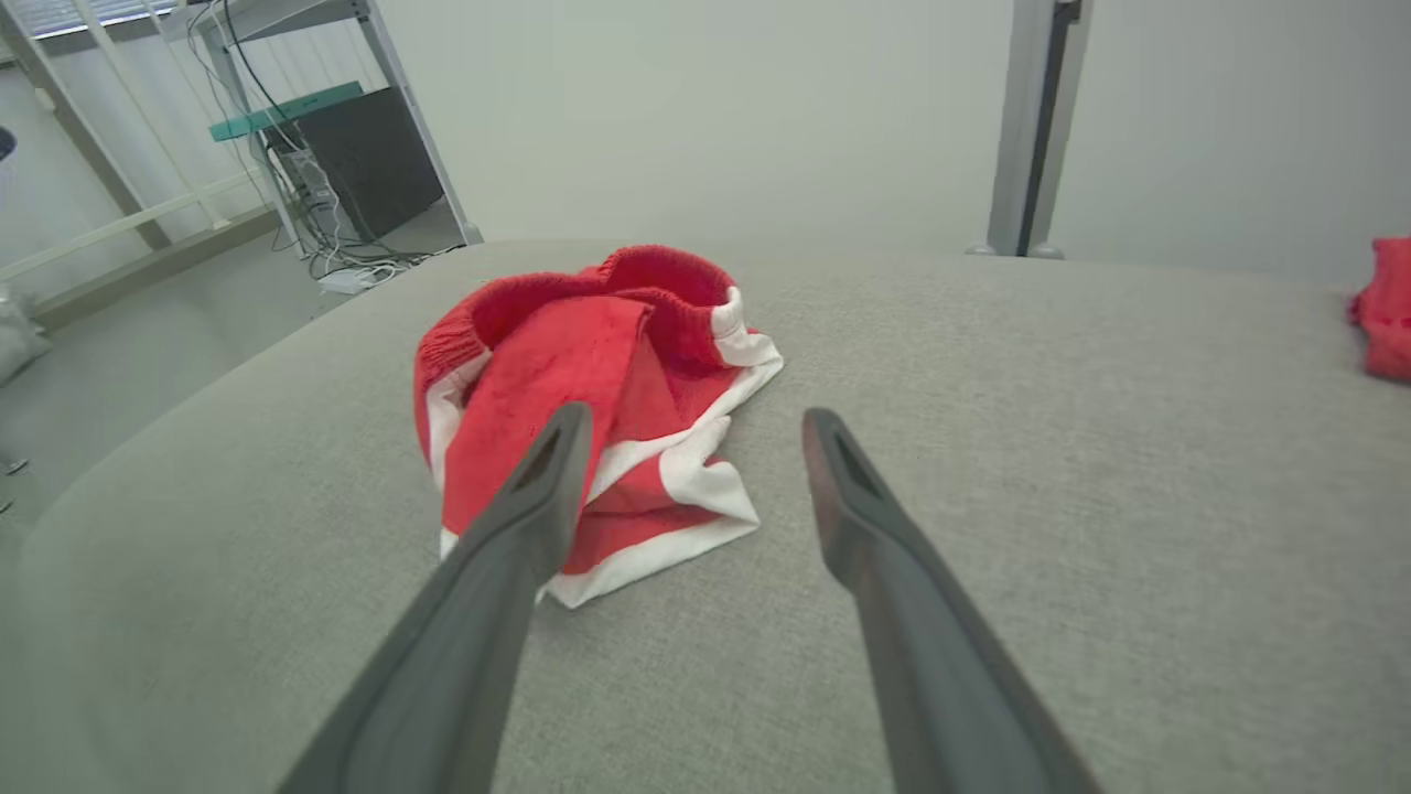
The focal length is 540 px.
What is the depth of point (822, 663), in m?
0.171
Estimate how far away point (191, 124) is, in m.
2.249
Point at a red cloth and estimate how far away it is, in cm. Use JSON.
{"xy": [624, 338], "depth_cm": 22.5}
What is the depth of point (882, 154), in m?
0.622
